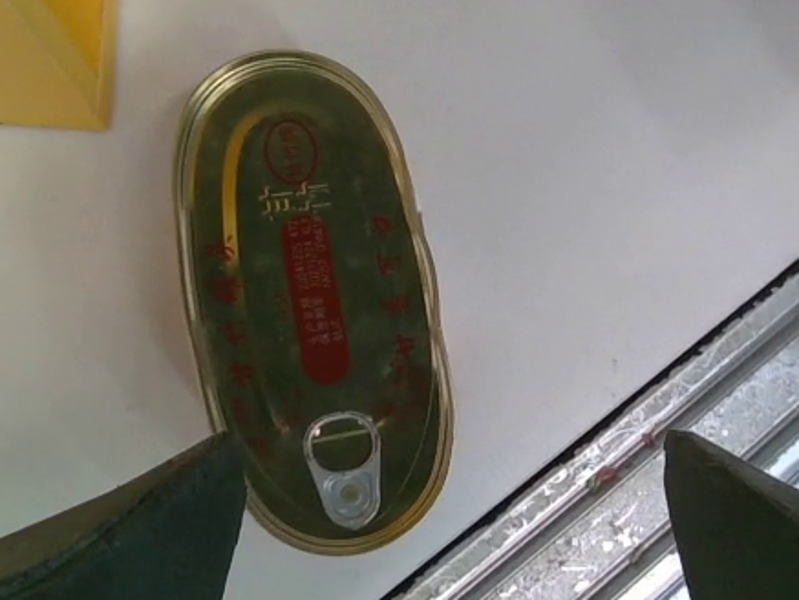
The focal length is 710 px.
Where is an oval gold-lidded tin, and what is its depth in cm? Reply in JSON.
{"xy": [304, 253], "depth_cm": 20.8}
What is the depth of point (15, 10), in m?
0.172
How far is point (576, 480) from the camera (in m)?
0.253
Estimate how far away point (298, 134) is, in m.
0.211
